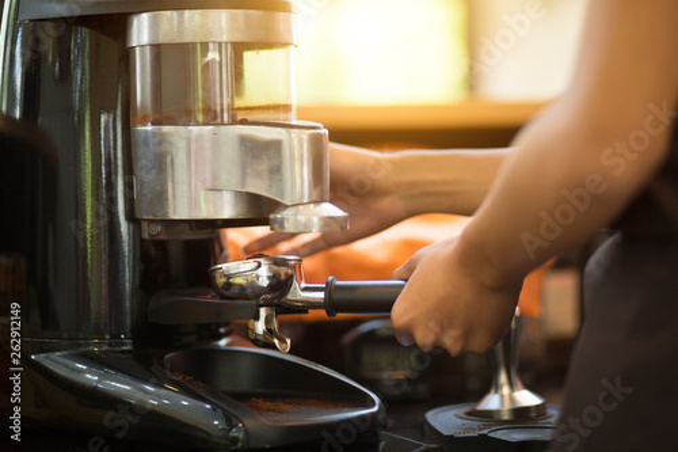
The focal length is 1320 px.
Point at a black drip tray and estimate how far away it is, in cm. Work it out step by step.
Position in the image: (278, 397)
Edge pixels: (164, 361), (384, 424)
Size in the image = sqrt((384 - 164)**2 + (424 - 361)**2) = 229 px
Real size ~ 17.0 cm
Depth = focal length * real size / size in the image = 1320 * 17.0 / 229 = 98.0 cm
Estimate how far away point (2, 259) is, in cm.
101.2
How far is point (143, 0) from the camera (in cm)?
94.9
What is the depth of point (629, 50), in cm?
74.0
